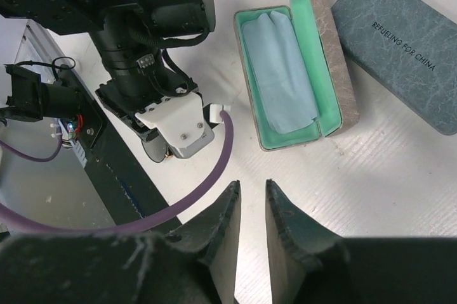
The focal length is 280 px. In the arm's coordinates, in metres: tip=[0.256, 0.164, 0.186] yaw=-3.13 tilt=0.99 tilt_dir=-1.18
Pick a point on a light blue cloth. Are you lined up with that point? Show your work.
Light blue cloth: pixel (281, 77)
Going straight down, the gripper lands at: (331, 168)
Gap right in the image ≈ -0.051 m
Gap up in the image ≈ 0.103 m
Image right, in the arm's axes = (cos(yaw), sin(yaw)) = (cos(-3.13), sin(-3.13)) = (-1.000, -0.012)
Image up, in the arm's axes = (-sin(yaw), cos(yaw)) = (0.012, -1.000)
Move = gap right × image right + gap up × image up = -0.051 × (-1.000, -0.012) + 0.103 × (0.012, -1.000) = (0.052, -0.102) m
Target = tip + move = (0.256, 0.164) + (0.052, -0.102) = (0.308, 0.062) m
Length of the move = √(0.052² + (-0.102)²) = 0.114 m
Lined up (within 0.02 m)? 0.114 ≥ 0.02, so no
